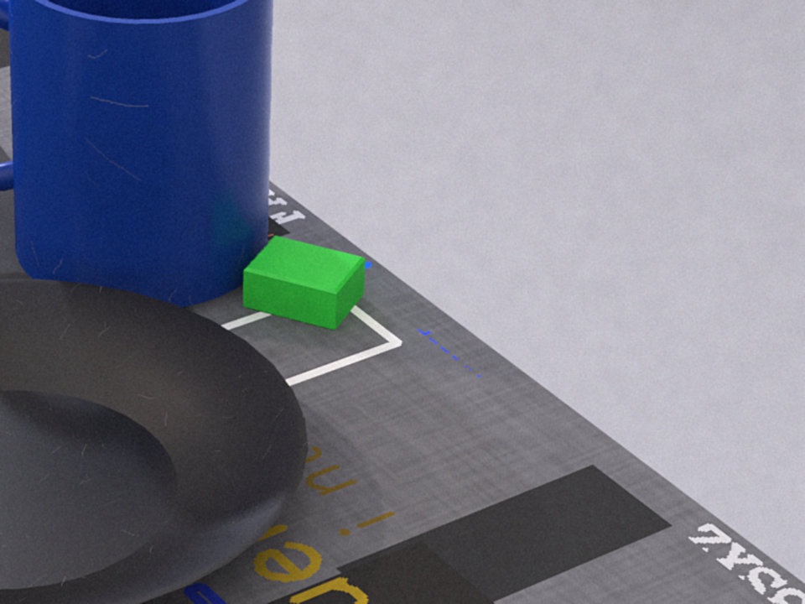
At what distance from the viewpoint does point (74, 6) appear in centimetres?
106.9

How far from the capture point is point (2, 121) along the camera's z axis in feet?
3.801

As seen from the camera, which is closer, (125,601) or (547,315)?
(125,601)

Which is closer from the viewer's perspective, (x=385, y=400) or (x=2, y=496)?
(x=2, y=496)

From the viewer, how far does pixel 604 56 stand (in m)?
3.038

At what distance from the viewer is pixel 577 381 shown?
2536 mm

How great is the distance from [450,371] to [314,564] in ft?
0.389

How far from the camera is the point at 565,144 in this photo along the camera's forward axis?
2881 mm

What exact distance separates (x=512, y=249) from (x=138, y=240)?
1693mm

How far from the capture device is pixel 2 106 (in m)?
1.169

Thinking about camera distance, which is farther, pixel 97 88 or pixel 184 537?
pixel 97 88

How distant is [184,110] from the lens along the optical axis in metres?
1.007

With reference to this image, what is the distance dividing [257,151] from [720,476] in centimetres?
143.1

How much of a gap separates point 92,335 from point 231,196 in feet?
0.233

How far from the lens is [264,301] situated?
3.436ft

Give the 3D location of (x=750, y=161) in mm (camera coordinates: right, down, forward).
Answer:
(329, -133, 2868)

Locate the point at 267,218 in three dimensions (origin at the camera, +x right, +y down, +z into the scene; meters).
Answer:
(-0.048, -0.029, 1.072)
